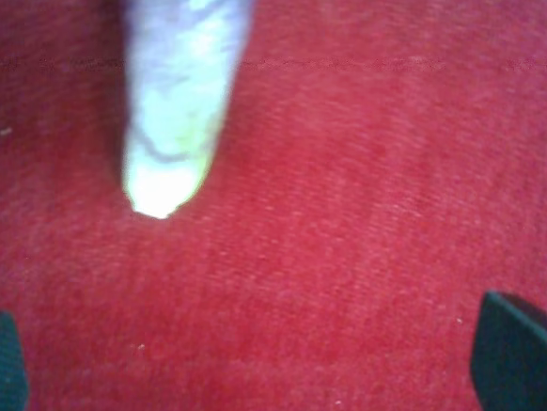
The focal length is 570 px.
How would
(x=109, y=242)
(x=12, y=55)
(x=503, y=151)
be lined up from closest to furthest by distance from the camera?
(x=12, y=55) → (x=109, y=242) → (x=503, y=151)

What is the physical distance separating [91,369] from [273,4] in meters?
0.138

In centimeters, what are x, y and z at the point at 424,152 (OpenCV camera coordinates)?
(5.4, -1.9, 20.9)

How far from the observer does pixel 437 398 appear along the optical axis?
24.0 centimetres

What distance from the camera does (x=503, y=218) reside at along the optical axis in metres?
0.223

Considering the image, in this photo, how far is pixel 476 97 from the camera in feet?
0.681

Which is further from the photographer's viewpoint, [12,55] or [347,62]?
[347,62]

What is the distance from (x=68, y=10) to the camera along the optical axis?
173 millimetres

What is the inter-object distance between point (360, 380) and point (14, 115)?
0.158 meters

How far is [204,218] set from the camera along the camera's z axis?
0.198 m

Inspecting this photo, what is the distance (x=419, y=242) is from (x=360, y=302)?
0.032 m

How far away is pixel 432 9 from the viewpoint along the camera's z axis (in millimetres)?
196

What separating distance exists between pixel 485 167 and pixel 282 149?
0.078m

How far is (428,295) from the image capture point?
0.741 ft

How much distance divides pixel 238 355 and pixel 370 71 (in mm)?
113

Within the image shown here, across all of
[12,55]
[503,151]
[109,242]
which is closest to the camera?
[12,55]

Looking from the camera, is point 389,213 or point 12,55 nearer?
point 12,55

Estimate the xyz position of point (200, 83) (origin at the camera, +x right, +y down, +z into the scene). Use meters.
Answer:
(-0.019, -0.033, 0.155)

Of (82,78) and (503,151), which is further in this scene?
(503,151)

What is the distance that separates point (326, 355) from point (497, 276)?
0.246 feet

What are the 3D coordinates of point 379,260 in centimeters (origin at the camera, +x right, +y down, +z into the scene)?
(4.0, 2.1, 21.7)

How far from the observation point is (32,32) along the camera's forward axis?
0.565 feet

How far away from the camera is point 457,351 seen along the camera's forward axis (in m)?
0.236
